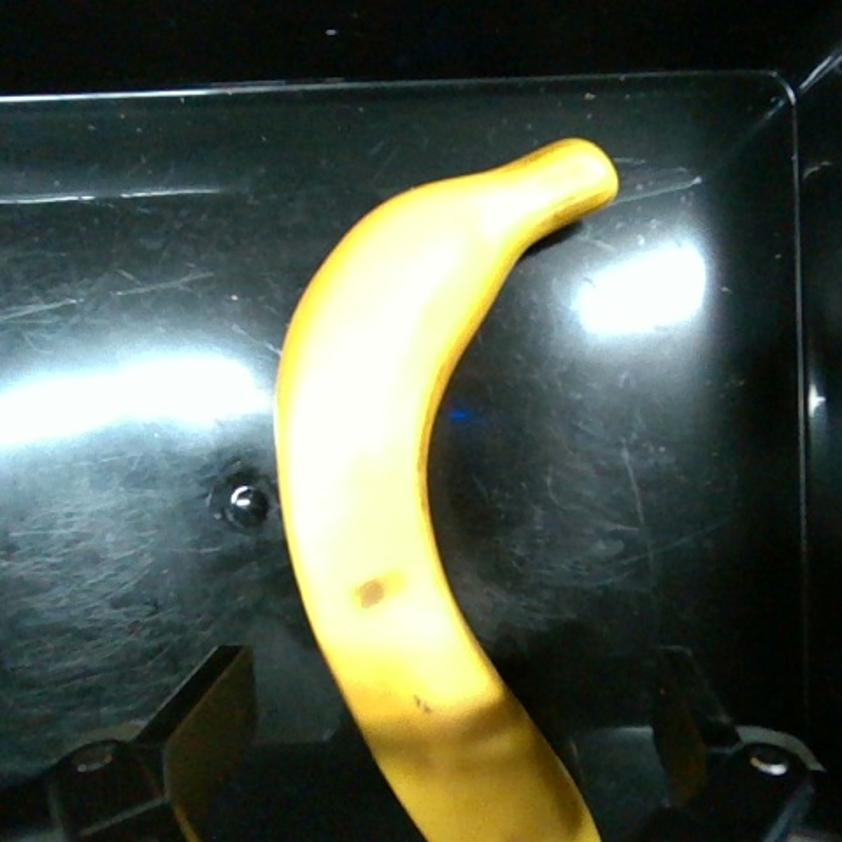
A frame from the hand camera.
Tell me the sideways offset of the banana relative to the end effector. Measure in mm. Roughly is fine.
left by 13
